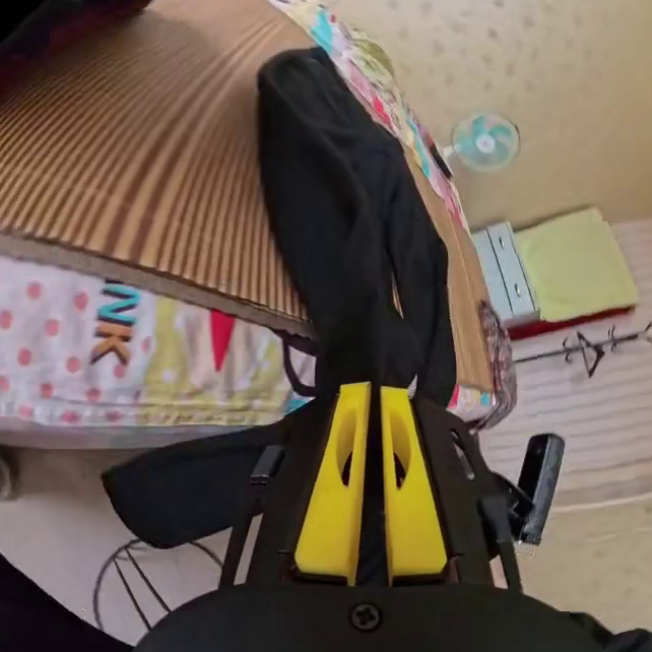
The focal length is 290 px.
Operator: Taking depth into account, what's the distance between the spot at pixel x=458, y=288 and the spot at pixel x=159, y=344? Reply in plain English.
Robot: The straight-line distance between the spot at pixel x=458, y=288 and the spot at pixel x=159, y=344 is 87.5 cm.
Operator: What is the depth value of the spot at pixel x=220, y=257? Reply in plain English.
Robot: In this image, the depth of the spot at pixel x=220, y=257 is roughly 23.0 cm.
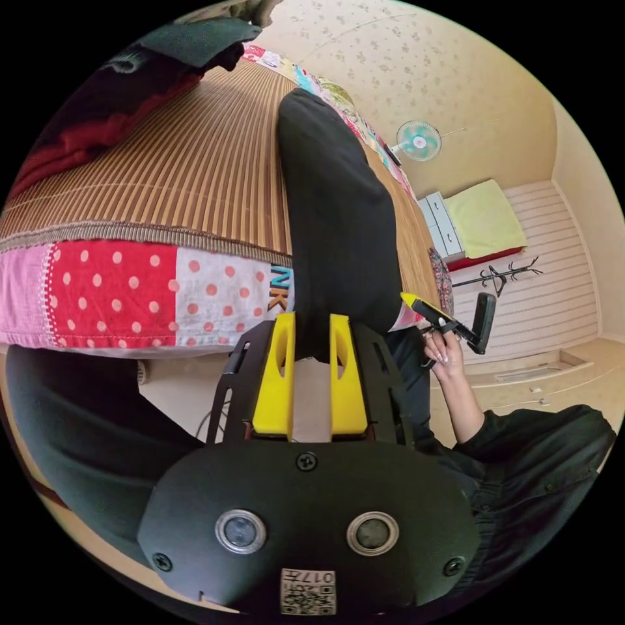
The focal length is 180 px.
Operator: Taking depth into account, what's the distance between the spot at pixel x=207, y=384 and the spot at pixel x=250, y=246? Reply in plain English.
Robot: The straight-line distance between the spot at pixel x=207, y=384 and the spot at pixel x=250, y=246 is 74.6 cm.
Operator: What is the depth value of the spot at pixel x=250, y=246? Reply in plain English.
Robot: In this image, the depth of the spot at pixel x=250, y=246 is roughly 16.5 cm.
